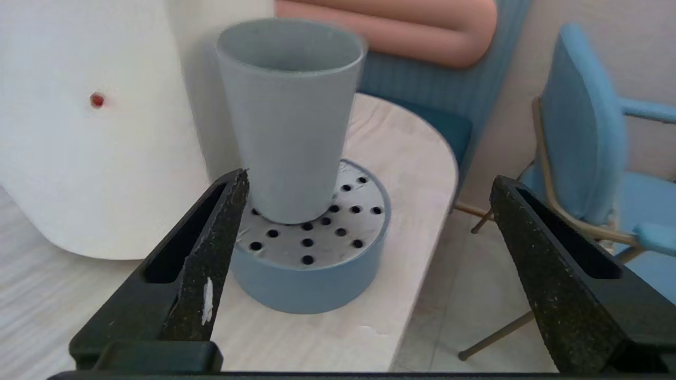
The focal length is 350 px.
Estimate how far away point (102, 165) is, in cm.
19.1
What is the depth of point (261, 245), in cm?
21.7
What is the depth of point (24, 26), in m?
0.144
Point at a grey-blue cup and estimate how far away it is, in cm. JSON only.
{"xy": [289, 58], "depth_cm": 21.2}
